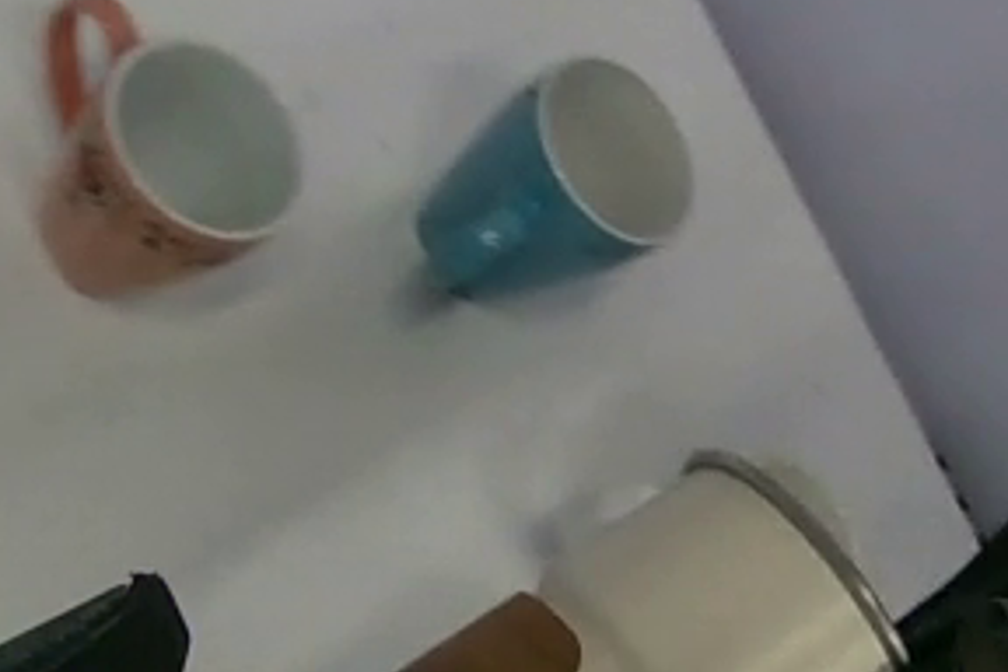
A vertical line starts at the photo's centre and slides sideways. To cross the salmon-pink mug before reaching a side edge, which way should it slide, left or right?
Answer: Left.
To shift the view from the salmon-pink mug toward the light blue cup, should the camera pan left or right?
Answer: Right.
